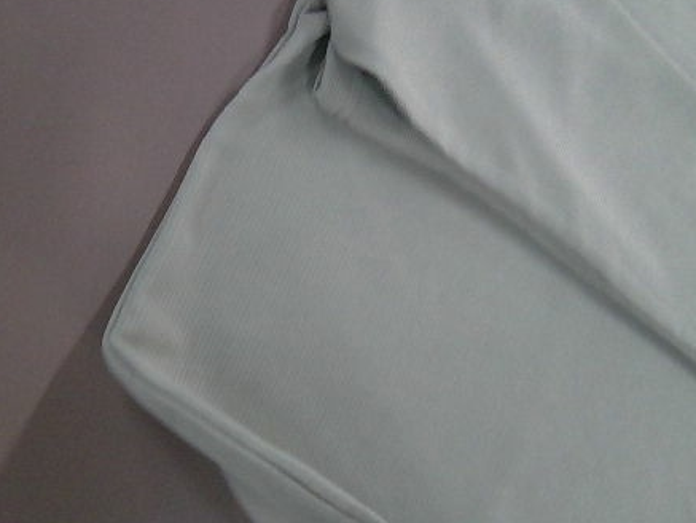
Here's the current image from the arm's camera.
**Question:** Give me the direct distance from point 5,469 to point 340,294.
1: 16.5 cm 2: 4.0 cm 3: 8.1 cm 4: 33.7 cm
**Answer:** 1

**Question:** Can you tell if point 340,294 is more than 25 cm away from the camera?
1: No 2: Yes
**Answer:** 2

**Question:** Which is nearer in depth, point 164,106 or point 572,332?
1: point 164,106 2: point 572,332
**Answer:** 1

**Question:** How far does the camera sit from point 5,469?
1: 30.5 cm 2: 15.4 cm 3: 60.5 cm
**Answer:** 1

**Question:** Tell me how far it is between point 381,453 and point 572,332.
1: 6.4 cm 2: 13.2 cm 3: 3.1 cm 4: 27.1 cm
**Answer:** 2

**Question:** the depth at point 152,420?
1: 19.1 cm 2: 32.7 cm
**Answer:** 2

